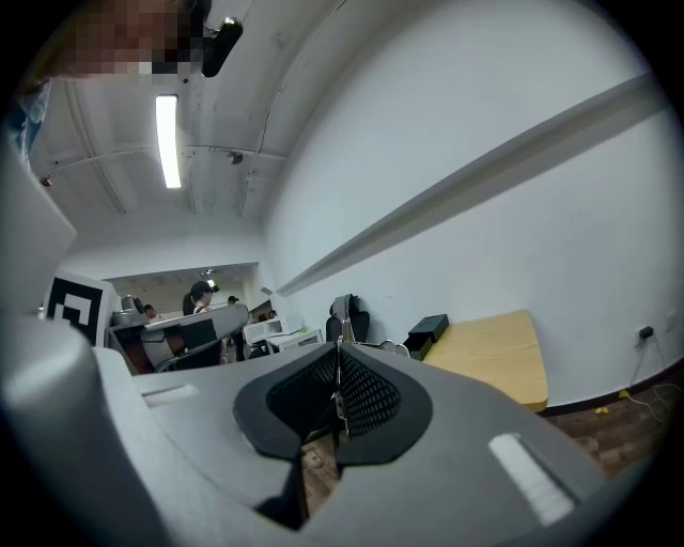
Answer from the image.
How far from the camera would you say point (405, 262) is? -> Around 42.5 inches
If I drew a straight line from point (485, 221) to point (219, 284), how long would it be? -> Around 224.2 inches
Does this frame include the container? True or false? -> True
